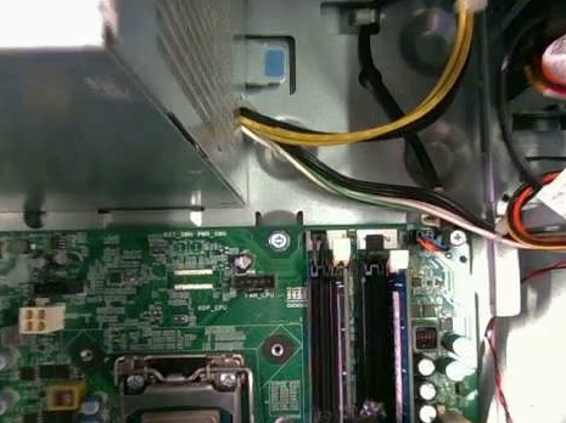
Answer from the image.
Compute the depth of pixel (506, 230) in camera coordinates. A rough figure will do. Tell me briefly. Answer: 7 inches, roughly.
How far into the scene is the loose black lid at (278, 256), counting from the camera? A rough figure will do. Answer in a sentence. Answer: I can't tell, because I don't see any loose black lid.
What is the depth value of the grey power-supply box at (52, 107)? A rough figure will do. Tell me briefly. Answer: It's about 3 inches away.
Point to the green motherboard, then give the depth in inches. Answer: (174, 289), 8 inches
